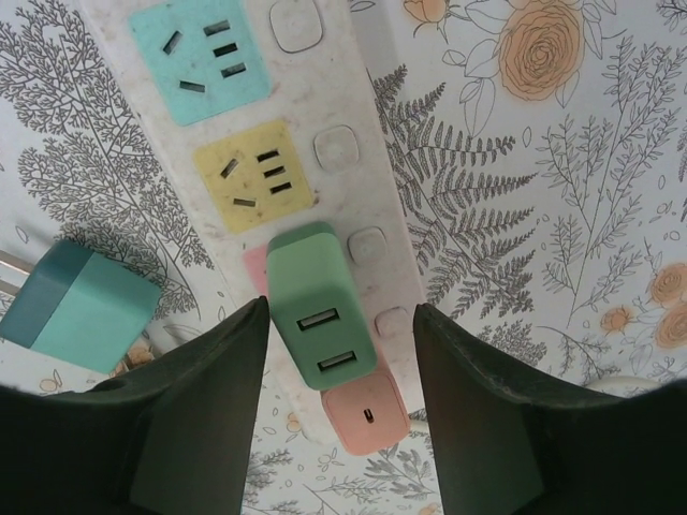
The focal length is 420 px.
The yellow socket @ (252, 177) and the green plug @ (319, 311): which one is nearer to the camera?

green plug

Quick one: the white power strip @ (295, 102) nearer the lens than the point at (140, 244)?

Yes

Measure the straight-line distance from the point at (71, 341) to the white power strip @ (295, 102). Use millimetres. Leave out the unit.

130

